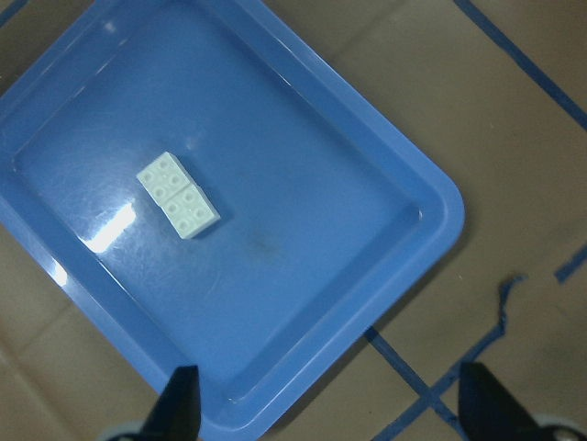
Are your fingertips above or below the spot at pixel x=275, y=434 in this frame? above
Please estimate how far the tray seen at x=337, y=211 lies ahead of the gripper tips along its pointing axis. 7 in
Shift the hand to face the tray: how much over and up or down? right: 1 in, then up: 2 in
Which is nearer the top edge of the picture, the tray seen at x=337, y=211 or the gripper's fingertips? the tray seen at x=337, y=211
